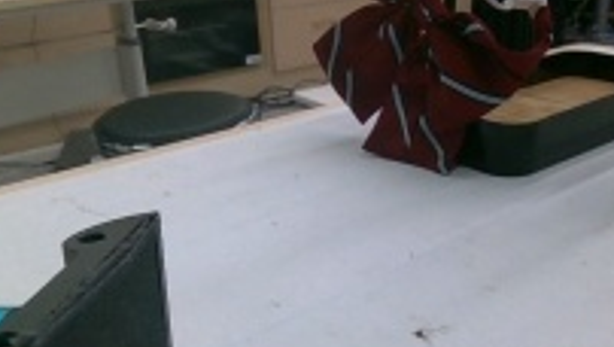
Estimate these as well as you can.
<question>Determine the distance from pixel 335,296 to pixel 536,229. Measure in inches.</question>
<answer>The straight-line distance between pixel 335,296 and pixel 536,229 is 4.1 inches.</answer>
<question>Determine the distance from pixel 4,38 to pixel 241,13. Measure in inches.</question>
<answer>The straight-line distance between pixel 4,38 and pixel 241,13 is 40.0 inches.</answer>
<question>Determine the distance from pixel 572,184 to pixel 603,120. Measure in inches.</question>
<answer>The straight-line distance between pixel 572,184 and pixel 603,120 is 2.5 inches.</answer>
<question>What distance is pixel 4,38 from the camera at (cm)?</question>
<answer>From the lens, pixel 4,38 is about 215.0 centimetres away.</answer>
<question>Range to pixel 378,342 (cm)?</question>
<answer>The camera sees pixel 378,342 at a depth of 21.7 centimetres.</answer>
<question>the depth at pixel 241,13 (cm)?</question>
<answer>Pixel 241,13 has a depth from the camera of 287.2 centimetres.</answer>
